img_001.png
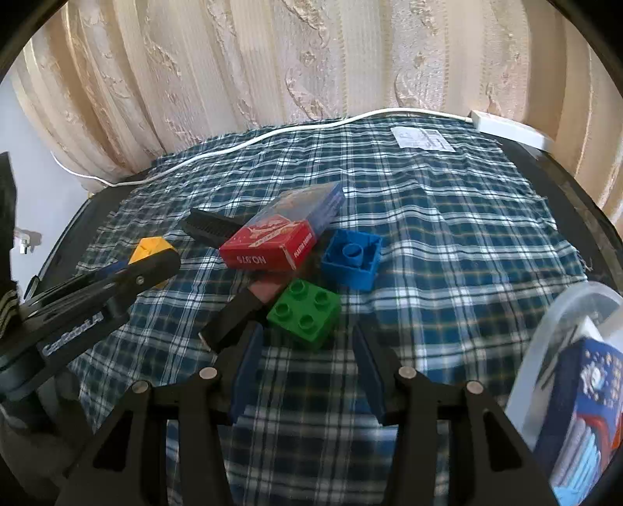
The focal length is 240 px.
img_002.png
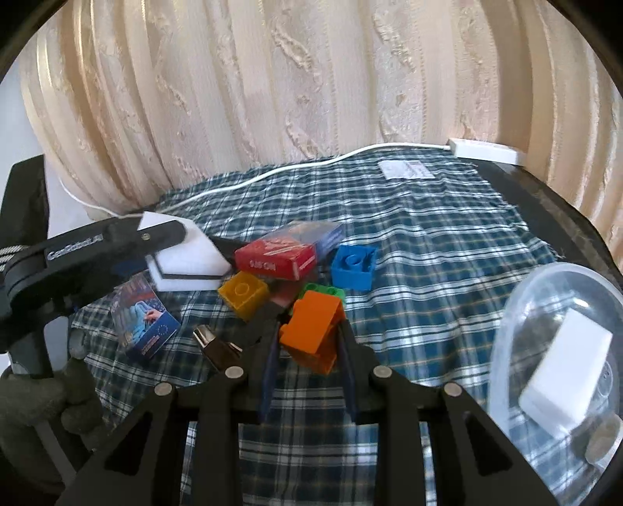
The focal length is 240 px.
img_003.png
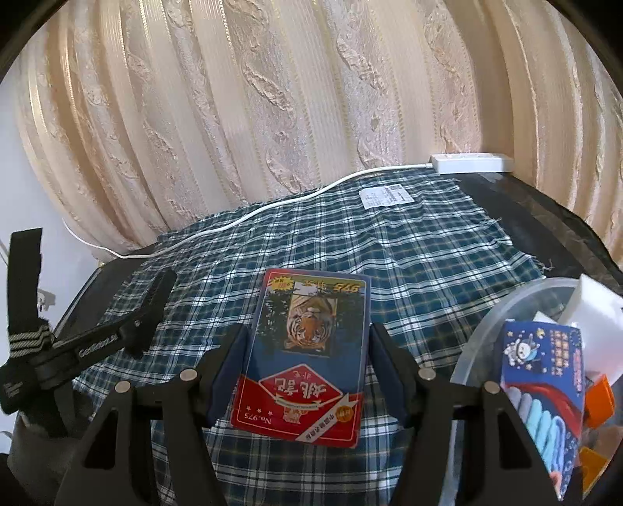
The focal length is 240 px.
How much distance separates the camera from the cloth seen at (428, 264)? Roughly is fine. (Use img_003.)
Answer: 9 inches.
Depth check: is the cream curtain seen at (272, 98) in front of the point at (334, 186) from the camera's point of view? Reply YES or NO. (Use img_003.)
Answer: YES.
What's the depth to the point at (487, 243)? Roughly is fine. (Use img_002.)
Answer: 8 inches.
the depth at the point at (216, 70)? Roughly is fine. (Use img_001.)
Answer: 10 inches.
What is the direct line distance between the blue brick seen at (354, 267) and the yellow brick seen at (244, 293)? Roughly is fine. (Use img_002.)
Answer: 4 inches.
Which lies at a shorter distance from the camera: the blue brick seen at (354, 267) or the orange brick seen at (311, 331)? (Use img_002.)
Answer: The orange brick.
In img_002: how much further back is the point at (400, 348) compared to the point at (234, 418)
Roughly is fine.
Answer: 3 inches.
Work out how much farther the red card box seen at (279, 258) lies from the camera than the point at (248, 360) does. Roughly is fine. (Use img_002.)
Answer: 3 inches.
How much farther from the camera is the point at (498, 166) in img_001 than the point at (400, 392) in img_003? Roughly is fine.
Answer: 6 inches.
